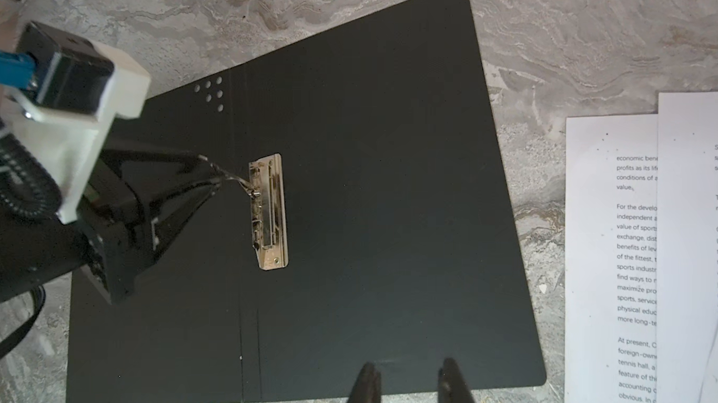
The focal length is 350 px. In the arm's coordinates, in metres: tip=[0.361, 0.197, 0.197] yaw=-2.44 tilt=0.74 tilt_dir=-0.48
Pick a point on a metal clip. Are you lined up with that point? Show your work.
Metal clip: pixel (264, 168)
Going straight down, the gripper lands at: (482, 302)
Error right in the picture ≈ -0.201 m
Error up in the picture ≈ 0.112 m
Picture right, in the arm's axes = (cos(yaw), sin(yaw)) = (cos(-2.44), sin(-2.44)) = (-0.764, -0.645)
Picture up, in the arm's axes = (-sin(yaw), cos(yaw)) = (0.645, -0.764)
Move = error right × picture right + error up × picture up = -0.201 × (-0.764, -0.645) + 0.112 × (0.645, -0.764) = (0.226, 0.044) m
Goal = tip + move = (0.361, 0.197) + (0.226, 0.044) = (0.587, 0.241) m
Length of the move = √(0.226² + 0.044²) = 0.230 m
Lined up (within 0.02 m)? 0.230 ≥ 0.02, so no
